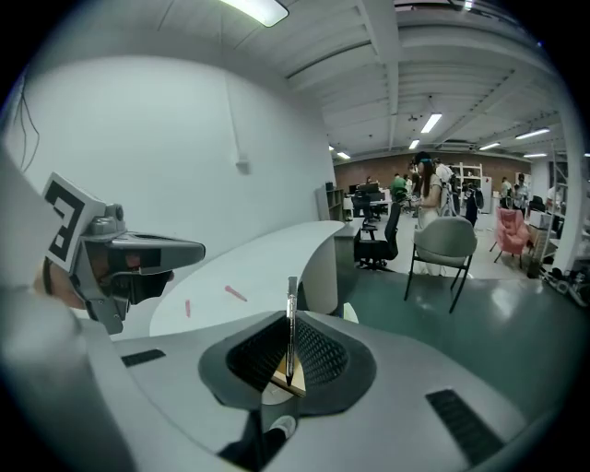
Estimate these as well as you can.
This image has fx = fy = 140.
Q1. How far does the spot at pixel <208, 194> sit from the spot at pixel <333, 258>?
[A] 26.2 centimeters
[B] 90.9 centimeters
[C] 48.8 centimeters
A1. B

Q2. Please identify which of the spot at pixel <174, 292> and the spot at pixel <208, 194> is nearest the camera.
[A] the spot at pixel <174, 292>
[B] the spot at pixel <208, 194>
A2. A

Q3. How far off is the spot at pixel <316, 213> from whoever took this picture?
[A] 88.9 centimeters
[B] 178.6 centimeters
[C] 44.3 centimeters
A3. B

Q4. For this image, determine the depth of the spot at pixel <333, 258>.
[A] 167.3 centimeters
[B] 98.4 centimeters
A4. B

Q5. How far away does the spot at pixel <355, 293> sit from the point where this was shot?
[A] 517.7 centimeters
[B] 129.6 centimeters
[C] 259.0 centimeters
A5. B

